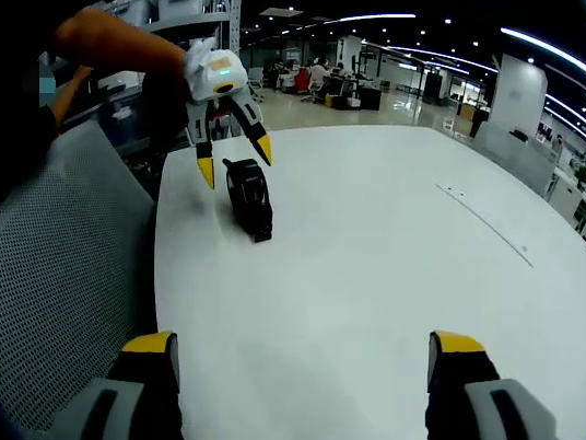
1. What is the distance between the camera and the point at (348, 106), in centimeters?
413.5cm
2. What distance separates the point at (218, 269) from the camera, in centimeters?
26.9cm
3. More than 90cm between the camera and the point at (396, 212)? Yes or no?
no
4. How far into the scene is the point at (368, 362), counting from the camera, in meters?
0.180m
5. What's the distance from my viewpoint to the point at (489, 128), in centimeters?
78.8cm
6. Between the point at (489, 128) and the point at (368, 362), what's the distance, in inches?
49.6in
